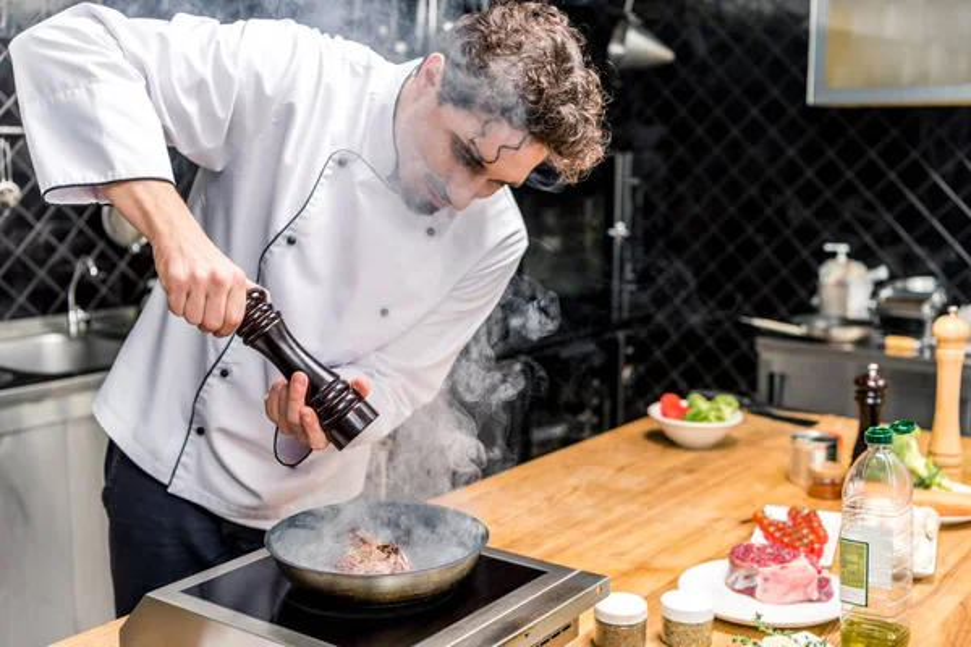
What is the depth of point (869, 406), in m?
2.20
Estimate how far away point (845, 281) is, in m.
4.36
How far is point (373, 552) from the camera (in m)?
1.33
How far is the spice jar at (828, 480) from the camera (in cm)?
218.8
